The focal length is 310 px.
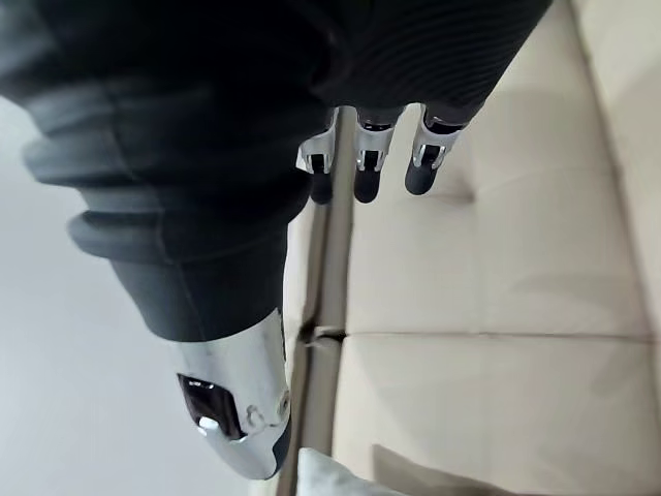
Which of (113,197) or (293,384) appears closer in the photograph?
(113,197)

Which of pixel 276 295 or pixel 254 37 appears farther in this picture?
pixel 276 295

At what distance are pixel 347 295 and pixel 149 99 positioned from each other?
0.509m

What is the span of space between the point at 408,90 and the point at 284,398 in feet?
0.284

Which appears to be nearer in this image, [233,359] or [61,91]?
[61,91]

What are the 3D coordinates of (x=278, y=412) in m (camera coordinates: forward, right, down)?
(0.086, -0.012, 0.042)

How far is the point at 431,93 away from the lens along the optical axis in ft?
0.255

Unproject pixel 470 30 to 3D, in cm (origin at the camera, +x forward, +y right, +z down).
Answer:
(6.2, 3.0, -4.6)

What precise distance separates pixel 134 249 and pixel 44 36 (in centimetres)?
3.0

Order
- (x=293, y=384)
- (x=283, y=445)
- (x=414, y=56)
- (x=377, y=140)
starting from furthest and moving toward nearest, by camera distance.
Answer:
(x=293, y=384)
(x=377, y=140)
(x=283, y=445)
(x=414, y=56)

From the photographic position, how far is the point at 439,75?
0.071m

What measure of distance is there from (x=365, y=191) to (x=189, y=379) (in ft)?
0.472

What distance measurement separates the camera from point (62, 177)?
2.06 inches

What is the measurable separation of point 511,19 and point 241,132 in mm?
59

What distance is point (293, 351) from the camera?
565mm

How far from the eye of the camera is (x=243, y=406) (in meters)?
0.075

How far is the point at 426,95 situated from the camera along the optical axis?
0.256ft

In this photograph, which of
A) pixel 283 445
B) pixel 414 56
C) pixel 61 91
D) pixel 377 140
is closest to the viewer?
pixel 61 91

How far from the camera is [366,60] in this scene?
0.063 meters

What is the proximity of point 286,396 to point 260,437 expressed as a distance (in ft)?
0.039

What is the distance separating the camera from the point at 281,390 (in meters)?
0.085

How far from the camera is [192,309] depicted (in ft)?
0.197

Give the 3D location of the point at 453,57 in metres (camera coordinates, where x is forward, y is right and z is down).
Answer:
(0.067, 0.028, -0.044)
